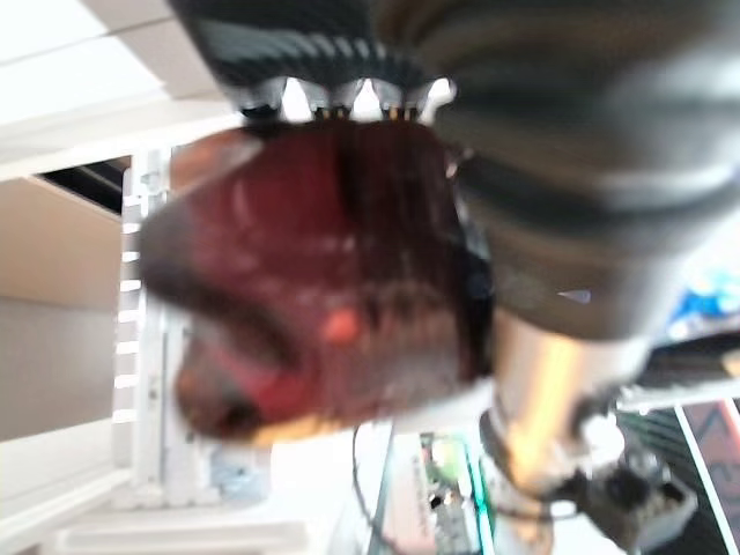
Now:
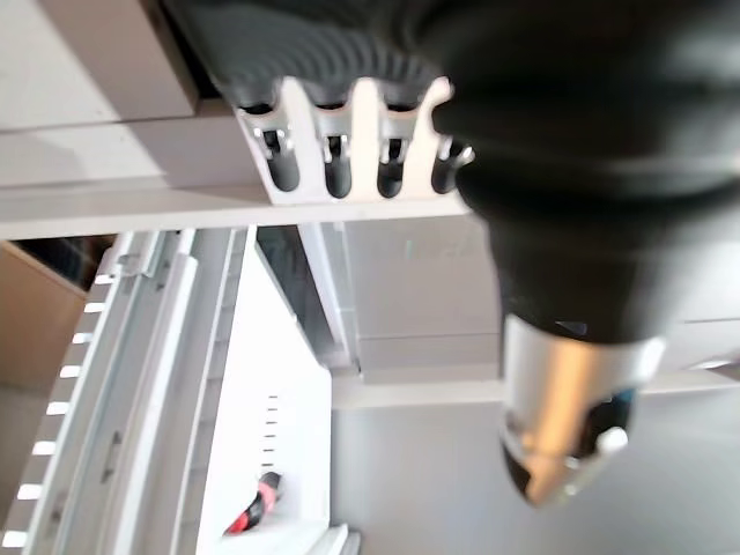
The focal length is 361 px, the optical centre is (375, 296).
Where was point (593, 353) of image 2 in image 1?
on the gripper
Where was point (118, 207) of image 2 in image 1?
[129, 126]
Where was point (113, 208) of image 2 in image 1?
[125, 128]
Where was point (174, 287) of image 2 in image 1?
hidden
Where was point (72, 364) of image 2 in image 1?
[128, 280]
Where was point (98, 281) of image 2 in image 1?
[127, 203]
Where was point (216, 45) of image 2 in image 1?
on the gripper
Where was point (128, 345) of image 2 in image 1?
hidden
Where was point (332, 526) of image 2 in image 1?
hidden
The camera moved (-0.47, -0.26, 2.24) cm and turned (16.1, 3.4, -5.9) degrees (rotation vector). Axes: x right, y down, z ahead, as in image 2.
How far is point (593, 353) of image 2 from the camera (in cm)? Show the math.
In image 1: it moves with the camera, so can't triangulate
Estimated depth: about 7.5 cm
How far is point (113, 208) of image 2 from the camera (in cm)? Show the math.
In image 1: (125, 128)
Lens distortion: small
Corrected for the turn = (125, 128) rotated by (-16.1, -3.4, 5.9) degrees = (130, 212)
Shift in x = 130 - 113 = 17 px
Pixels from centre = 130 - 375 = -245 px
Depth = (focal length * move right - pixels from centre * move ahead) / shift = (361 * (-0.47) - (-245) * 2.24) / 17 = (-169.67 - (-548.8)) / 17 = 379.13 / 17 = 22.3 cm
